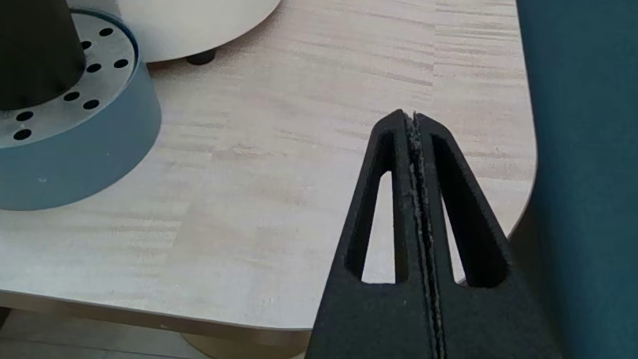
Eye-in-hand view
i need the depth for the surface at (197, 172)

~30.2 cm

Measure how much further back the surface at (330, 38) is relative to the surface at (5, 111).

~11.1 cm

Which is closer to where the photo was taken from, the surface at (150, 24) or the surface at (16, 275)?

The surface at (16, 275)

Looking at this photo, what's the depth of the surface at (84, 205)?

~28.9 cm

